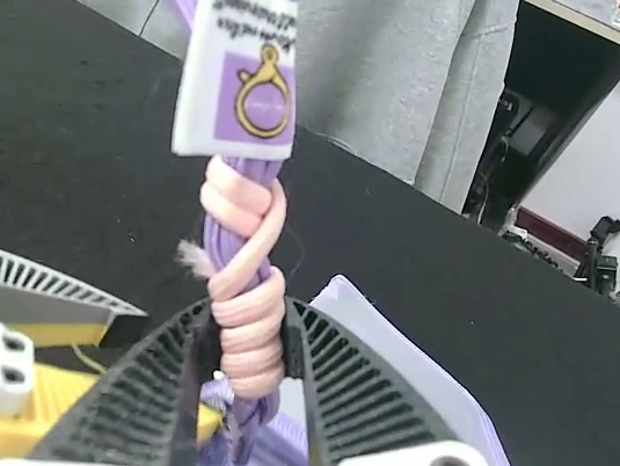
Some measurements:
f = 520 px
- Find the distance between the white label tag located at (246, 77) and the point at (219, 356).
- Around 2.6 inches.
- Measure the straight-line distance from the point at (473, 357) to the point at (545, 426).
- Around 2.2 inches.
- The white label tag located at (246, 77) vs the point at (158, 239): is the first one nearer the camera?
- Yes.
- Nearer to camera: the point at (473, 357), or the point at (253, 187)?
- The point at (253, 187).
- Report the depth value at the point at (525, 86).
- Around 56.5 inches.
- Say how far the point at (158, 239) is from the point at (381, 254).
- Around 6.3 inches.
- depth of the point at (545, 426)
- Around 12.8 inches.
